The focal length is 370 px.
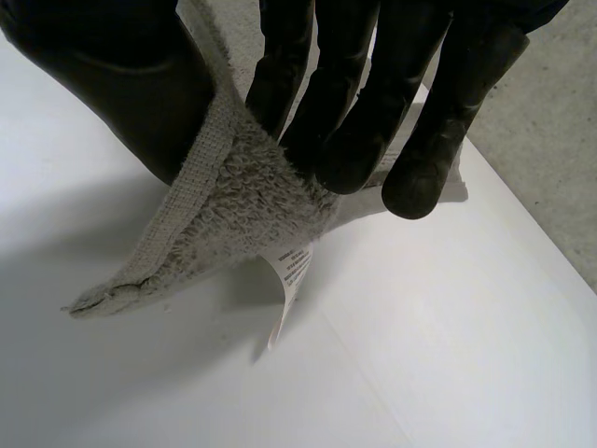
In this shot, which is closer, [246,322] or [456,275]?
[246,322]

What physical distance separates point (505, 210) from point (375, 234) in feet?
0.98

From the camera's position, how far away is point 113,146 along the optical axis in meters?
0.27

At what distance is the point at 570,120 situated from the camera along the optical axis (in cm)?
53.3

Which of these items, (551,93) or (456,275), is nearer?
(456,275)

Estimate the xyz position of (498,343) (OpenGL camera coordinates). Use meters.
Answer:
(0.207, -0.125, -0.371)

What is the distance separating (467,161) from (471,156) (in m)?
0.03

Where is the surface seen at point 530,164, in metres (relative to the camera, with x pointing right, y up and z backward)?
(0.371, 0.089, -0.576)

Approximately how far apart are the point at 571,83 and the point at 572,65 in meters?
0.02

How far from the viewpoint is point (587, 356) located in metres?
0.46

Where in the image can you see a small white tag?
(291, 271)

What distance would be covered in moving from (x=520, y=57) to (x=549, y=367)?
1.437ft

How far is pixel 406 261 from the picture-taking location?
1.197 ft

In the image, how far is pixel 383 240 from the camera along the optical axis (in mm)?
363

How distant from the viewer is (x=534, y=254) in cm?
52.2

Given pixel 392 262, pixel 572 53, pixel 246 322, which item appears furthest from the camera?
pixel 572 53

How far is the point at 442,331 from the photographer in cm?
34.2

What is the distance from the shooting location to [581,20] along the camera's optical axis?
499mm
